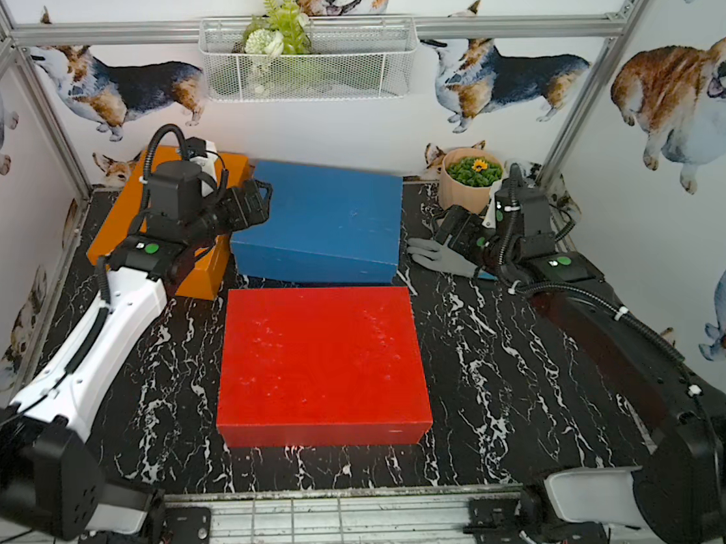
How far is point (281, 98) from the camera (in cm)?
92.9
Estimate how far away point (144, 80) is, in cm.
104.7
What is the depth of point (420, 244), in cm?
109.5
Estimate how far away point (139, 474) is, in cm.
81.5
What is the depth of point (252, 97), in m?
0.925
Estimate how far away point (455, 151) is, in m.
1.159
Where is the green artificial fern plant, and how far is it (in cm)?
(282, 30), 84.0 cm
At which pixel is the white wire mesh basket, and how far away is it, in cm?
(245, 58), 85.4 cm
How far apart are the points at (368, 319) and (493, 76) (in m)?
0.613
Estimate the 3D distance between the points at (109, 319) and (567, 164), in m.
1.142
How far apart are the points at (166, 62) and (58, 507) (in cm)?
84.4
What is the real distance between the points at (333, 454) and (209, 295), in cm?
38.6
